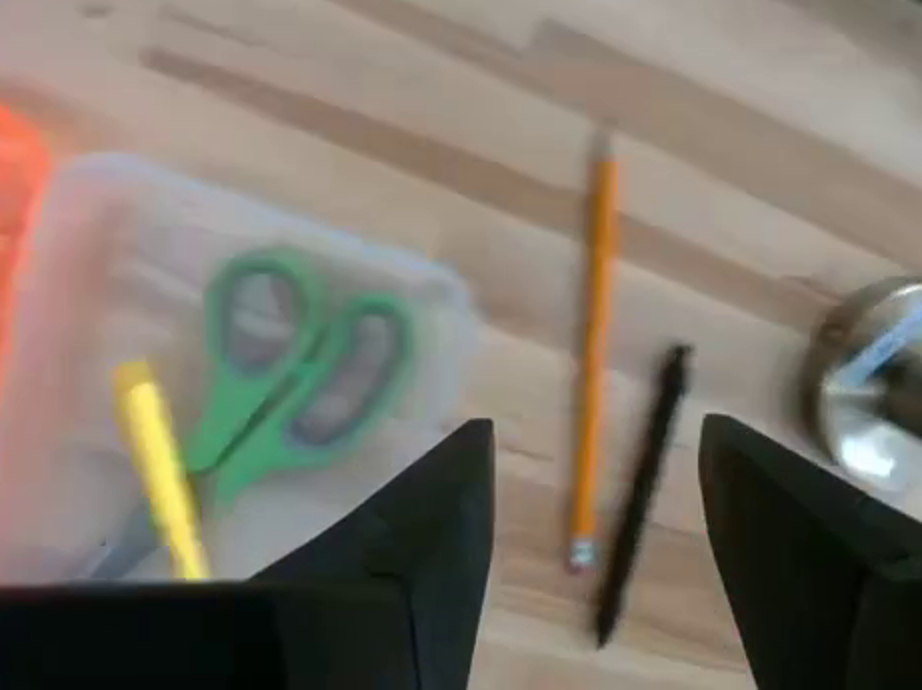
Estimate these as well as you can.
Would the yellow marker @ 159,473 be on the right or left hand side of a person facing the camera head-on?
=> Right
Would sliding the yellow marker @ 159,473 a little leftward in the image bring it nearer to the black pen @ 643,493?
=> No
